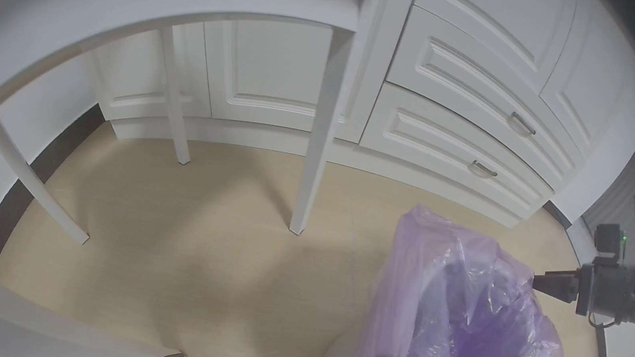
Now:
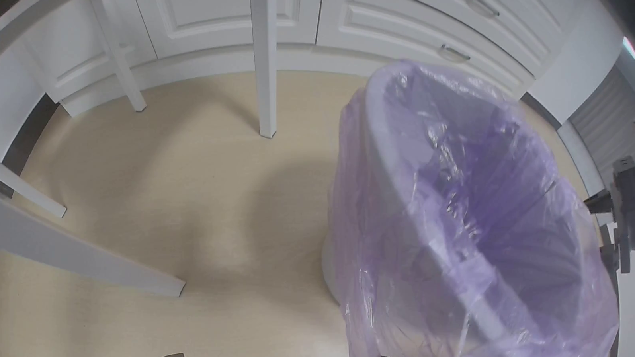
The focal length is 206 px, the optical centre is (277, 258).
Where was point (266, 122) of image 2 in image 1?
[299, 216]
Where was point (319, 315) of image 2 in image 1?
out of view
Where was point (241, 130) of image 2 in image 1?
[271, 218]
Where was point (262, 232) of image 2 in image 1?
[270, 331]
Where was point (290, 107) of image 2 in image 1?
[321, 203]
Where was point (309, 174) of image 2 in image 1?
[325, 281]
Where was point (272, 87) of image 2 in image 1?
[312, 194]
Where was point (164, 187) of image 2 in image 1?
[187, 257]
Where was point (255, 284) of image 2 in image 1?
out of view
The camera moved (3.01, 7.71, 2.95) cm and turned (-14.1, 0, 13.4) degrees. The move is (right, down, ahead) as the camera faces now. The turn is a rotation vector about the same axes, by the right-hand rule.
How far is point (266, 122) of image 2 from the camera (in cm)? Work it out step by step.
Match in image 1: (299, 216)
Lens distortion: too large to triangulate
Depth: about 33.7 cm
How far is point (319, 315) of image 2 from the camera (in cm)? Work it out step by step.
Match in image 1: out of view, so can't triangulate
Depth: about 28.6 cm
